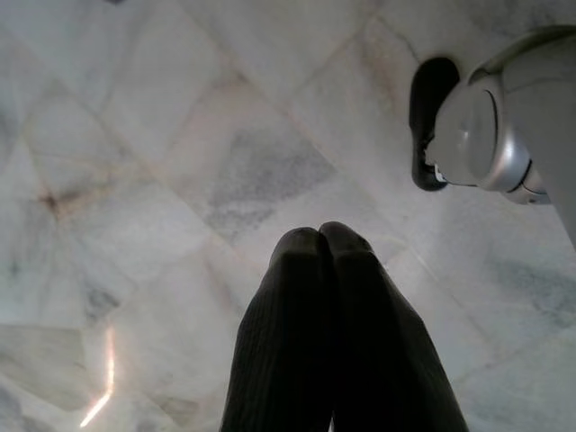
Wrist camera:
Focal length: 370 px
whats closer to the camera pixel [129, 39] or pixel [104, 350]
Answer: Pixel [129, 39] is in front.
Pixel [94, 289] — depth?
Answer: I'd say 0.84 m.
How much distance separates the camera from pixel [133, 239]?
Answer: 0.77 m or so.
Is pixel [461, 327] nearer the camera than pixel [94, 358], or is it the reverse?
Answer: That's pixel [461, 327].
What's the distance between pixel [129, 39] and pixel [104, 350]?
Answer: I'd say 0.72 m.
